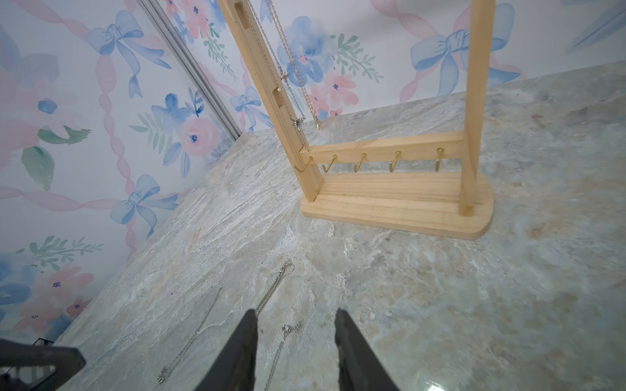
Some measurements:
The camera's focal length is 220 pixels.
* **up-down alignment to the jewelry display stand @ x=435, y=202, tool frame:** down: 4.1 cm
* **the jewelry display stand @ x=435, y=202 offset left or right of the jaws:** right: 16.7 cm
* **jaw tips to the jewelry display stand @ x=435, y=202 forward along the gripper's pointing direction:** 17.8 cm
